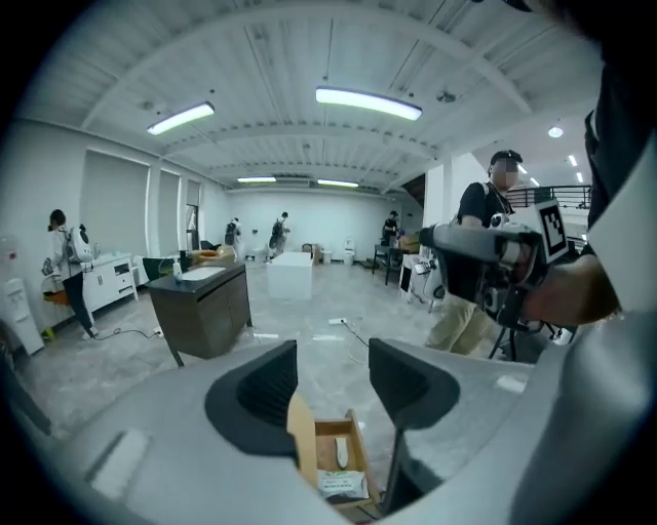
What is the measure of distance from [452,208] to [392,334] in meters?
2.077

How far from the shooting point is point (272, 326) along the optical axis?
1667 mm

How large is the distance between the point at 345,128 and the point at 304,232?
3.256 metres

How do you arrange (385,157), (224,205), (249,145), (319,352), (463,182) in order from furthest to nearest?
(224,205) → (385,157) → (249,145) → (463,182) → (319,352)

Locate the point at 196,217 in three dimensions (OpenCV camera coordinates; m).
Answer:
(-3.872, -1.359, 3.578)

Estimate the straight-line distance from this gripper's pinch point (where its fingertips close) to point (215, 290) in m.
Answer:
1.189

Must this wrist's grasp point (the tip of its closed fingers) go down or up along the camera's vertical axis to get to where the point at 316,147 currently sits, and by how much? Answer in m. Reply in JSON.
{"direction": "up", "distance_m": 2.455}

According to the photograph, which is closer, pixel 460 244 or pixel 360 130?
pixel 460 244

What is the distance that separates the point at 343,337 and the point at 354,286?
66.69 inches

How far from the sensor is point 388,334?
5.386 feet

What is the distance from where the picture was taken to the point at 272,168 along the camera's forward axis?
353.0cm

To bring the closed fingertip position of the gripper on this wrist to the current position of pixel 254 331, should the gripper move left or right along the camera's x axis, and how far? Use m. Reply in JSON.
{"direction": "left", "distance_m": 0.838}

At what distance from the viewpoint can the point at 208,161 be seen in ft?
9.354

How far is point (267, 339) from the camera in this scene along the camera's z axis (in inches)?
56.28

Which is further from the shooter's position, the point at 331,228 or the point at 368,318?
the point at 331,228

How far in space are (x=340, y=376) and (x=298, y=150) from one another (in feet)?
12.672

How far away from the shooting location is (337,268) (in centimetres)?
473.4

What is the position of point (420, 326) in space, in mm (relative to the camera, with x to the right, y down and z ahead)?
(1198, 824, 1782)

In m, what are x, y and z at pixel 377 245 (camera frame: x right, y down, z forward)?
(1.239, -0.487, 3.879)

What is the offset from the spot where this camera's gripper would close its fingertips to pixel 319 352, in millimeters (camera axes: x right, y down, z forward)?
(-99, 781, 1232)

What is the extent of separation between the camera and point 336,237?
4986mm

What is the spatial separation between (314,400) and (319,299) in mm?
1651

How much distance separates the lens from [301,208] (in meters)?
4.653

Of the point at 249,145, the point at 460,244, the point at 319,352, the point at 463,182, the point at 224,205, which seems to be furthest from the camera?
the point at 224,205

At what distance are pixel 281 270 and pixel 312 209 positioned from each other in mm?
2983

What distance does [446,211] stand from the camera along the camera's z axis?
205.7 centimetres
